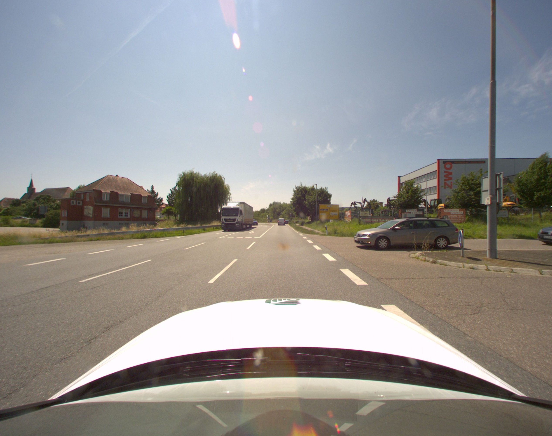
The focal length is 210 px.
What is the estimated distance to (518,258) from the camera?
22.3ft

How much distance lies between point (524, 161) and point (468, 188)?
37048mm

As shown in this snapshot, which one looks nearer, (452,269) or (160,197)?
(452,269)

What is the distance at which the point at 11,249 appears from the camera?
44.4 feet

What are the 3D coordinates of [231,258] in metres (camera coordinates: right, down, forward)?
(-1.74, 1.56, 8.29)

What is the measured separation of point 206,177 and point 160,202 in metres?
28.3

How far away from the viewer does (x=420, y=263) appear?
22.4 ft

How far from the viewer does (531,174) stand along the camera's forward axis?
25117mm

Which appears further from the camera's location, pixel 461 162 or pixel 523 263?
pixel 461 162

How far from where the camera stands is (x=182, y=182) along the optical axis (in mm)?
52109

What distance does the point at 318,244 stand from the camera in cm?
1236

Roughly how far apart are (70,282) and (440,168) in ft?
193

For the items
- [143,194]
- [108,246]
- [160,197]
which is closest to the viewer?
[108,246]

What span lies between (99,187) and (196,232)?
38409 millimetres

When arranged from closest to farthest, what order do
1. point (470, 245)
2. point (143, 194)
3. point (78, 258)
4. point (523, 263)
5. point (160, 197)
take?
point (523, 263), point (78, 258), point (470, 245), point (143, 194), point (160, 197)

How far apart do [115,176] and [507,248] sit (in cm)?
6675

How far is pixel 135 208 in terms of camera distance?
171ft

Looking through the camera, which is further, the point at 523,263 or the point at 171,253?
the point at 171,253

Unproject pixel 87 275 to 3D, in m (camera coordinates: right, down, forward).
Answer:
(-5.31, 1.61, 6.06)

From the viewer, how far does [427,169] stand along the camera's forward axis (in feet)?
166

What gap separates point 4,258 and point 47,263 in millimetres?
4387

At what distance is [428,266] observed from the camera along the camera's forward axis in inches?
252

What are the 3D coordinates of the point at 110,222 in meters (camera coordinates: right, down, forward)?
(-36.66, 0.97, 47.58)
